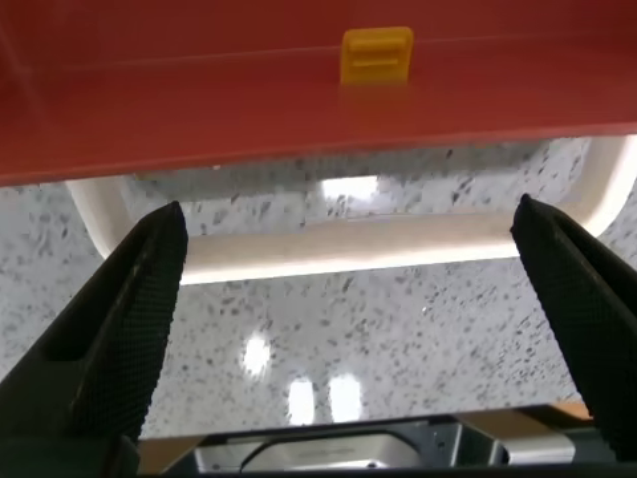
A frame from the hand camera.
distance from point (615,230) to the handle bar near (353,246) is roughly 0.12 meters
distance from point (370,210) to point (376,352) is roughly 0.08 meters
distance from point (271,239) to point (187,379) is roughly 0.11 meters
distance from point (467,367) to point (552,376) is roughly 0.05 meters
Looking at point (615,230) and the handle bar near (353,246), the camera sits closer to the handle bar near (353,246).
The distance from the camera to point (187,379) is 0.20 meters.
